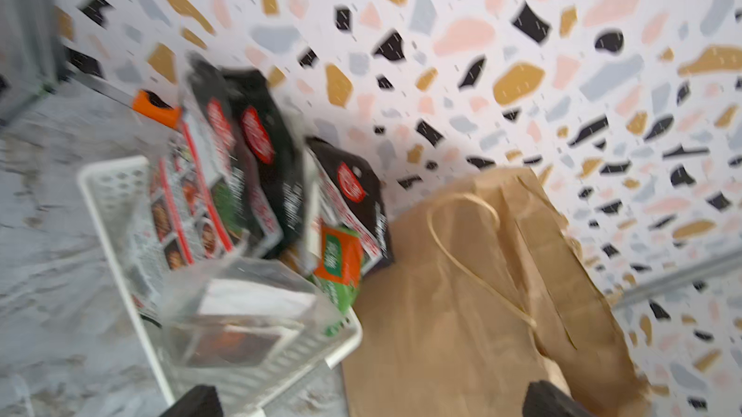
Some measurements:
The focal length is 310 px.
Distance between end-effector fingertips and the bag located at [464, 335]? A rough figure will do.
approx. 220 mm
gripper pushed 100 mm where it points... still short of the black packet located at [349, 182]? Return a boolean.
true
Looking down from my wrist, is the black packet located at [349, 182] off to my left? Return a boolean.
true
